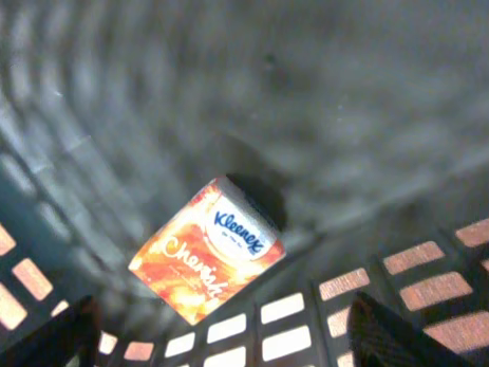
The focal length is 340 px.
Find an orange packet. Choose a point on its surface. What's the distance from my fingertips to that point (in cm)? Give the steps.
Where the fingertips would meet: at (223, 312), depth ~ 9.5 cm
Orange packet: at (215, 248), depth ~ 17.7 cm
Ahead = object depth - fingertip depth = 17.7 - 9.5 = 8.2 cm
Right of the fingertips ~ -0.5 cm
Down from the fingertips ~ -0.4 cm
Distance = sqrt(ahead**2 + right**2 + down**2) = sqrt(8.2**2 + (-0.5)**2 + (-0.4)**2) = 8.2 cm
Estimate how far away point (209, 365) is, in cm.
18.6
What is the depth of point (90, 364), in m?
0.09
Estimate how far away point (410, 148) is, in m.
0.17
